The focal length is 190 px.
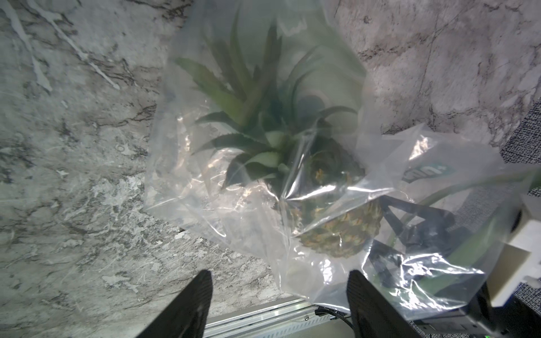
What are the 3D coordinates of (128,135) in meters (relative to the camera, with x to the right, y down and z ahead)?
(-0.122, -0.028, 0.157)

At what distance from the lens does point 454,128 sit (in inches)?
11.92

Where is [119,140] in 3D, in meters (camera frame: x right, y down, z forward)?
(-0.130, -0.024, 0.157)

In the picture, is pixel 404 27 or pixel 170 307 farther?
pixel 404 27

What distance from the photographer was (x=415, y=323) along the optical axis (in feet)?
0.659

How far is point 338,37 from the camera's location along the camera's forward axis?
17.6 centimetres

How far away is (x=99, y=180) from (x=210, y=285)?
0.149 metres

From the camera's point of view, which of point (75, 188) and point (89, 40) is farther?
point (75, 188)

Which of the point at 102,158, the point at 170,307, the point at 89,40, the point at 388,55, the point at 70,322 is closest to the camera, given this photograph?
the point at 170,307

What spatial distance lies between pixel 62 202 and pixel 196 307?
0.580 ft

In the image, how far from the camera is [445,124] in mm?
291

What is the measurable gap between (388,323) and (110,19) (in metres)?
0.211

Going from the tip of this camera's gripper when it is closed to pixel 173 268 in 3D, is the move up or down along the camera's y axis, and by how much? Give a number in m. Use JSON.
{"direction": "down", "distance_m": 0.065}

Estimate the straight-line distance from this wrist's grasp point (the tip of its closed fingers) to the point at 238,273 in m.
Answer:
0.222

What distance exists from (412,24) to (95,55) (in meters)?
0.282

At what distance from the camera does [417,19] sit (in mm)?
194

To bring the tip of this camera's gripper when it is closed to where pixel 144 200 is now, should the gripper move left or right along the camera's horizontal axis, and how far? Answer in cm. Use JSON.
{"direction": "left", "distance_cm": 13.0}

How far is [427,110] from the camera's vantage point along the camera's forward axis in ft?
0.861

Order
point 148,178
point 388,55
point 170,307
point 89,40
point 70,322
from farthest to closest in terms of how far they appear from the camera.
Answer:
point 70,322 > point 388,55 > point 148,178 > point 89,40 > point 170,307

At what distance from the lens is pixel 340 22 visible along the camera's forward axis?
171 millimetres

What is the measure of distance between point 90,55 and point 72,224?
0.142 meters

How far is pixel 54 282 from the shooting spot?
0.194 metres

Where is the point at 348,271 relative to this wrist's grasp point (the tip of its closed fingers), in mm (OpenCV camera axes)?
(76, 46, 100)

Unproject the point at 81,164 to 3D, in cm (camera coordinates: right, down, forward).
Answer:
(-16.0, -0.6, 15.5)

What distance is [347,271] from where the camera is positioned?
19.7 centimetres

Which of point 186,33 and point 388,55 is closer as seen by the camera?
point 186,33

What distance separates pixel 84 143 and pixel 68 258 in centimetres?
12.2
